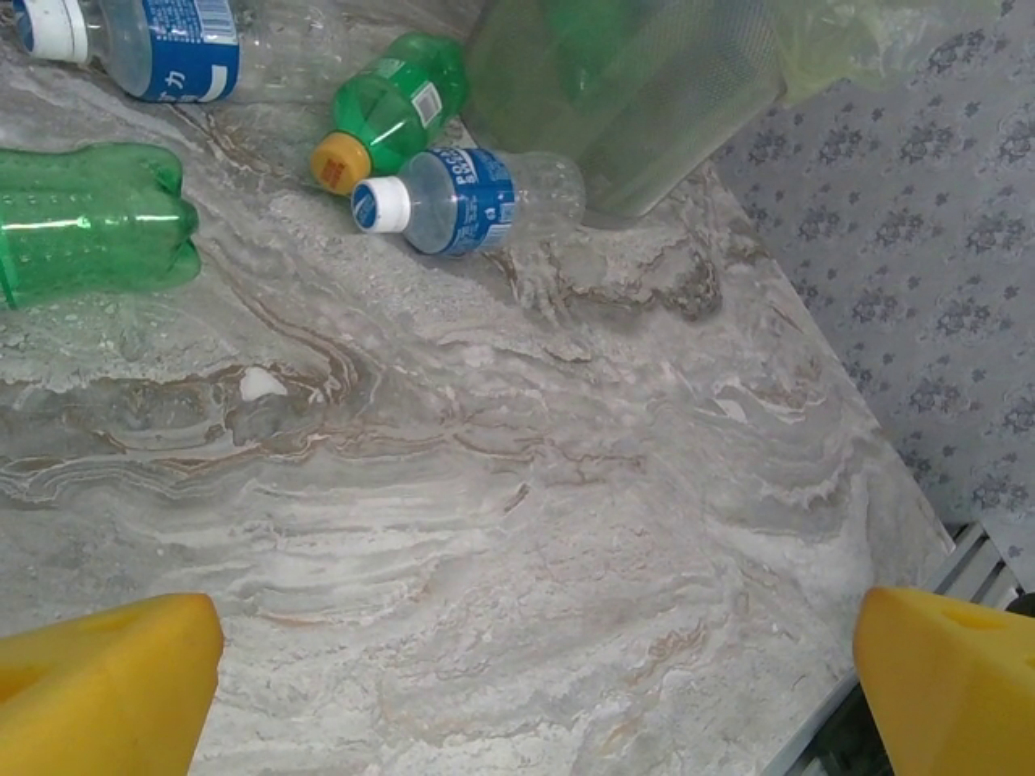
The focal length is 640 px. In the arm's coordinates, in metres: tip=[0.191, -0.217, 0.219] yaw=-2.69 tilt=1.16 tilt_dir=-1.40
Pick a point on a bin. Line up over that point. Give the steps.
Bin: pixel (631, 83)
Going straight down, the gripper lands at: (236, 754)
Error right in the image ≈ 0.119 m
Error up in the image ≈ 0.379 m
Image right, in the arm's axes = (cos(yaw), sin(yaw)) = (cos(-2.69), sin(-2.69)) = (-0.900, -0.436)
Image up, in the arm's axes = (-sin(yaw), cos(yaw)) = (0.436, -0.900)
Move = error right · image right + error up · image up = 0.119 · (-0.900, -0.436) + 0.379 · (0.436, -0.900) = (0.058, -0.393) m
New position = tip + move = (0.191, -0.217) + (0.058, -0.393) = (0.249, -0.610) m
Distance to move = √(0.058² + (-0.393)²) = 0.397 m
Lined up to begin with (within 0.02 m)? 0.397 ≥ 0.02, so no
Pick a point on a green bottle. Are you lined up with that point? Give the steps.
Green bottle: pixel (89, 219)
Going straight down, the gripper lands at: (236, 754)
Error right in the image ≈ -0.111 m
Error up in the image ≈ 0.165 m
Image right, in the arm's axes = (cos(yaw), sin(yaw)) = (cos(-2.69), sin(-2.69)) = (-0.900, -0.436)
Image up, in the arm's axes = (-sin(yaw), cos(yaw)) = (0.436, -0.900)
Move = error right · image right + error up · image up = -0.111 · (-0.900, -0.436) + 0.165 · (0.436, -0.900) = (0.172, -0.100) m
New position = tip + move = (0.191, -0.217) + (0.172, -0.100) = (0.363, -0.317) m
Distance to move = √(0.172² + (-0.100)²) = 0.199 m
Lined up (within 0.02 m)? 0.199 ≥ 0.02, so no
